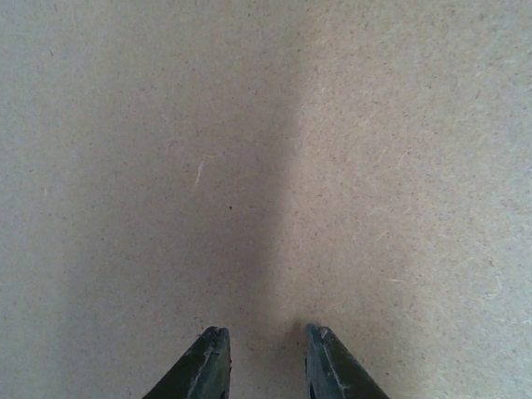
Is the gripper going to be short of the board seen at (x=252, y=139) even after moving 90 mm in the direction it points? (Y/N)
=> N.
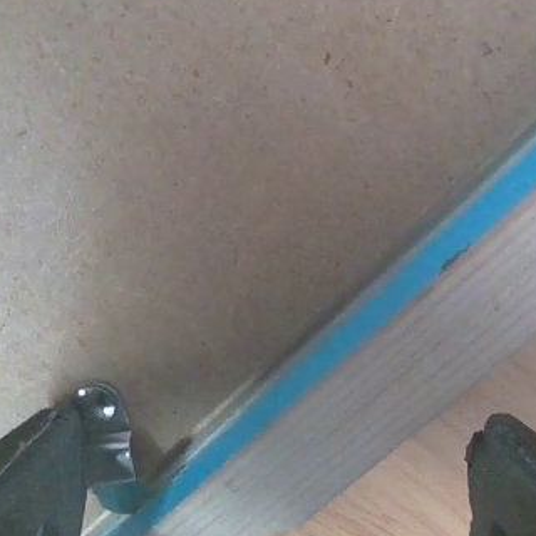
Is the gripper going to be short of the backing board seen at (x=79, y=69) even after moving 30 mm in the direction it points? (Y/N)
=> N.
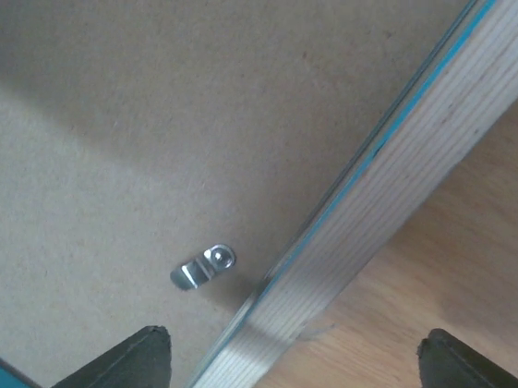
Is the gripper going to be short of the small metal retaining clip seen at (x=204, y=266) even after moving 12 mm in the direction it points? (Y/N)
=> Y.
